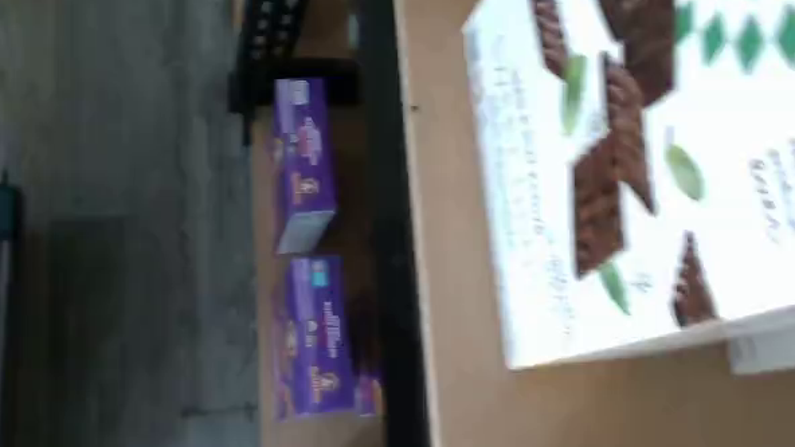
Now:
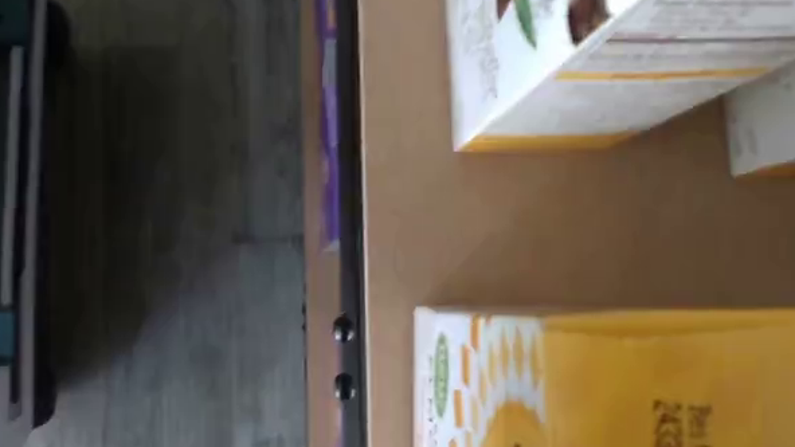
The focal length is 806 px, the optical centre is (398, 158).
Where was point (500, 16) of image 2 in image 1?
[579, 277]
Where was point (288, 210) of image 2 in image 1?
[239, 378]
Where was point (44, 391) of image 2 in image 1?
out of view
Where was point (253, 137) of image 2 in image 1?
[203, 304]
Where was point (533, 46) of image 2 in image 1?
[626, 313]
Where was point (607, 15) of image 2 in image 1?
[716, 317]
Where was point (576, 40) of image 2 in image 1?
[682, 324]
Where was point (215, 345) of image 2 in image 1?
out of view
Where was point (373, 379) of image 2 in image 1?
out of view
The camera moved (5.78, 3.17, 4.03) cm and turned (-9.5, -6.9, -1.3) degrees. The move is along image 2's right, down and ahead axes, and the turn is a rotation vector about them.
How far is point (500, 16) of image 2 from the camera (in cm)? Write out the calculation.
Match in image 1: (579, 277)
Lens distortion: small
Without the rotation = (579, 277) rotated by (9.5, 6.9, 1.3) degrees = (680, 149)
Disparity in x = 680 - 500 = 180 px
Pixels from centre = 680 - 398 = 282 px
Depth = (focal length * move right - pixels from centre * move ahead) / disparity = (806 * 5.78 - 282 * 4.03) / 180 = (4658.68 - 1136.46) / 180 = 3522.22 / 180 = 19.6 cm
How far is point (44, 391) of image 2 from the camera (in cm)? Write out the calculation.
Match in image 1: out of view, so can't triangulate
Depth by eye ≈ 76.4 cm
